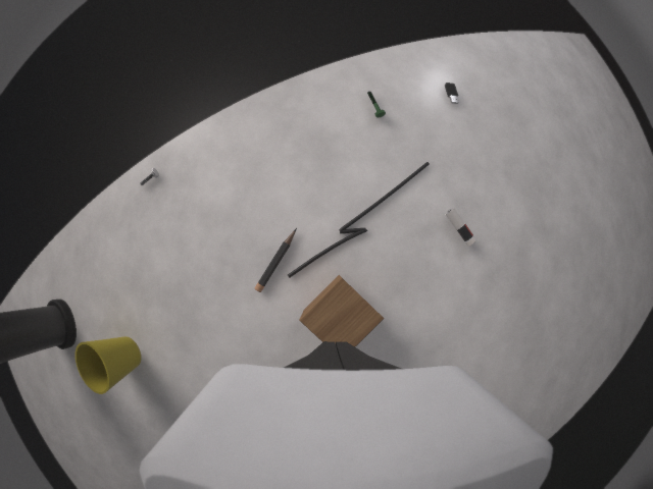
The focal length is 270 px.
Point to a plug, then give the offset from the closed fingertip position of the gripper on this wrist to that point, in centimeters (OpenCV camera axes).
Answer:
(452, 93), offset (17.7, -28.3, 16.0)

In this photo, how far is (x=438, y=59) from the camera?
330 mm

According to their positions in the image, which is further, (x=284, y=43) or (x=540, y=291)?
(x=284, y=43)

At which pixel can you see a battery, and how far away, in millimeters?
[460,226], 299 millimeters

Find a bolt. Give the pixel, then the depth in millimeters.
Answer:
(377, 107), 312 millimeters

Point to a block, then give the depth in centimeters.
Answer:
[340,315], 24.8 centimeters

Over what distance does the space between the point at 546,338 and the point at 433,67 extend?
1.501 feet

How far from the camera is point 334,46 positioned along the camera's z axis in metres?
1.259

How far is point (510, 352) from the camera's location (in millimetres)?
300

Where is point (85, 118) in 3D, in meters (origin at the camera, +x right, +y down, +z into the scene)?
(-1.775, -0.927, 1.243)

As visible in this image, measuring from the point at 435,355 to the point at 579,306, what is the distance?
0.294m

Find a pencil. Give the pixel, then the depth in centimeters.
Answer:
(274, 263), 30.0 centimeters

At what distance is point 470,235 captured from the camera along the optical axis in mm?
297

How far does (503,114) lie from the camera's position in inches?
12.76

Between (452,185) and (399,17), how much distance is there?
5.758 feet

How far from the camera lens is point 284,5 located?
129.0 cm

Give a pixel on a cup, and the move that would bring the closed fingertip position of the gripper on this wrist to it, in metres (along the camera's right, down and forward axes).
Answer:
(113, 358), offset (-0.269, 0.077, 0.082)

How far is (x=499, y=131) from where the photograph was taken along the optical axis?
12.67 inches

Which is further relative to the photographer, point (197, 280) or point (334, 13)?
point (334, 13)

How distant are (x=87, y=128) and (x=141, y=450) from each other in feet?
6.723

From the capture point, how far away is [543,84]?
1.086 ft

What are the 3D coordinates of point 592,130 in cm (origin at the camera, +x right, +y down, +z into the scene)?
(55.9, -23.9, 32.6)

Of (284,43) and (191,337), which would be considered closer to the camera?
(191,337)
